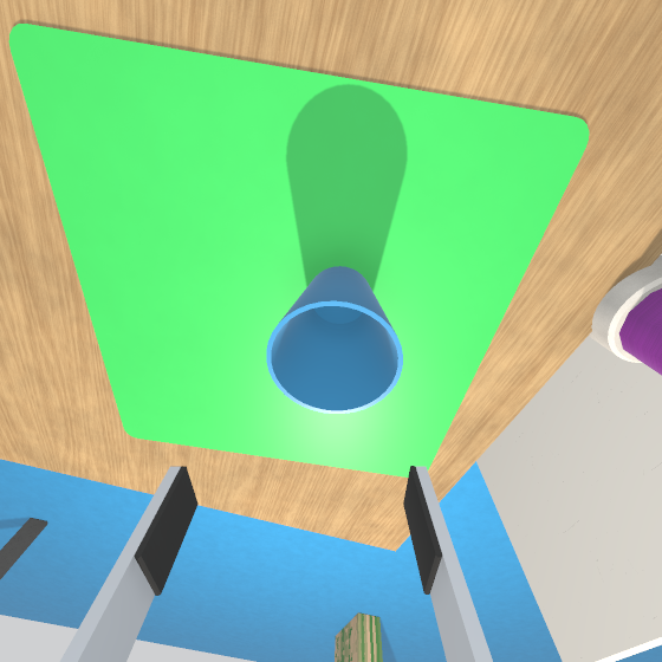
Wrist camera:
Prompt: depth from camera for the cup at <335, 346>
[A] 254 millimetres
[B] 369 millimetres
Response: [A] 254 millimetres

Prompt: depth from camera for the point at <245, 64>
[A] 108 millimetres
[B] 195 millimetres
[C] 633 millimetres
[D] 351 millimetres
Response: [B] 195 millimetres

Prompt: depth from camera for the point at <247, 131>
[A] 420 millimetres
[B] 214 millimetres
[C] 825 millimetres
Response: [B] 214 millimetres

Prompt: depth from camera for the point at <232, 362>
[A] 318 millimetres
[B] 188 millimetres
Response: [A] 318 millimetres

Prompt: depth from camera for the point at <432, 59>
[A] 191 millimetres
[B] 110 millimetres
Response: [A] 191 millimetres

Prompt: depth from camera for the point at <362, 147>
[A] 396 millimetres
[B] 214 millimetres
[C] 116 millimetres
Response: [B] 214 millimetres

